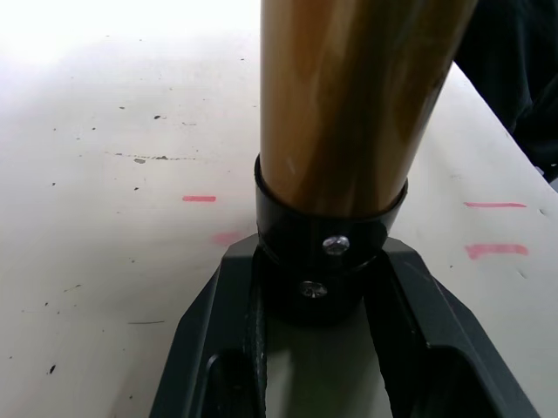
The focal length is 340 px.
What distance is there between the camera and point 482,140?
15.4 cm

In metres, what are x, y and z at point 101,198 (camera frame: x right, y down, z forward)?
(-0.060, -0.003, 0.117)

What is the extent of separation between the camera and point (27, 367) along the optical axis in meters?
0.080

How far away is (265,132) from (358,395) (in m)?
0.064

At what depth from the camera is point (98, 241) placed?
10.5 cm

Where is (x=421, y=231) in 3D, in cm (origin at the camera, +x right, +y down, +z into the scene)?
(4.9, 0.8, 11.5)

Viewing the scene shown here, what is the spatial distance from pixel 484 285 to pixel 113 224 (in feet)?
0.383

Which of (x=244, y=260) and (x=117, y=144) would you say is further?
(x=117, y=144)

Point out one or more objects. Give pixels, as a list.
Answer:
- hand pump [349, 113]

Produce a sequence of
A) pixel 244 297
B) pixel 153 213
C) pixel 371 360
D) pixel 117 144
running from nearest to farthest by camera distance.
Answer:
1. pixel 244 297
2. pixel 371 360
3. pixel 153 213
4. pixel 117 144

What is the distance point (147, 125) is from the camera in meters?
0.144

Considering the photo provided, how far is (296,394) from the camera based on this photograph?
0.260 feet

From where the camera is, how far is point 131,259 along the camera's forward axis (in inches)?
3.99

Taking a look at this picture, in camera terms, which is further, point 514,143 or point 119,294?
point 514,143

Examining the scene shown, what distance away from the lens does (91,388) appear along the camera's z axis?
78 millimetres

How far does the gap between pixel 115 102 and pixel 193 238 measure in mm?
87

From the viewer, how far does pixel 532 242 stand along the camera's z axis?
0.115 m

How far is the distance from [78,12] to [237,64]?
112 mm
